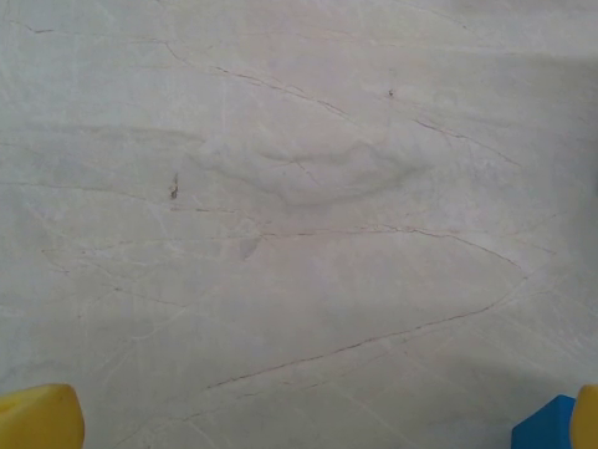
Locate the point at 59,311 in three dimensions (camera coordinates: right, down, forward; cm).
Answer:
(-7.9, 2.9, 16.3)

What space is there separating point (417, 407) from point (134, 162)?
0.144 meters

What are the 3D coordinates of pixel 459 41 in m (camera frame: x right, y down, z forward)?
(0.089, -0.102, 0.268)

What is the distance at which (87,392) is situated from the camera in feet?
0.481

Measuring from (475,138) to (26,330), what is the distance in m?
0.193

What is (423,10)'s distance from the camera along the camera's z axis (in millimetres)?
287

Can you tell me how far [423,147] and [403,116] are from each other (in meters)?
0.022

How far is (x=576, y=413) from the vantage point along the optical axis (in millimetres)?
90

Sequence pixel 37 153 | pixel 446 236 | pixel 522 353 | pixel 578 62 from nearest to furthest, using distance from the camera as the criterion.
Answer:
pixel 522 353 < pixel 446 236 < pixel 37 153 < pixel 578 62

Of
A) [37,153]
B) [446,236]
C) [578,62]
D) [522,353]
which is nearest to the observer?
[522,353]

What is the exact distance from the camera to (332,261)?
17.7cm

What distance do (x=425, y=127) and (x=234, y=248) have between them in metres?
0.107

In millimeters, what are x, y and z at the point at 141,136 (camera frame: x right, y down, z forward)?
(-68, -38, 214)

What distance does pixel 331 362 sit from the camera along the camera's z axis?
0.505ft

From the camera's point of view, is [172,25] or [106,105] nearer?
[106,105]

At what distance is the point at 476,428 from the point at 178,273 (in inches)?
4.30

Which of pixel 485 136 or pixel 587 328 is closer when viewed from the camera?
pixel 587 328

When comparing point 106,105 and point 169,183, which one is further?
point 106,105

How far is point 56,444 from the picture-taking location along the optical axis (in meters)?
0.088

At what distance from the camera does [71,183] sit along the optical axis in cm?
19.7

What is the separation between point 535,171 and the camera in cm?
20.9

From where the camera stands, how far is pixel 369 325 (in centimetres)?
16.2
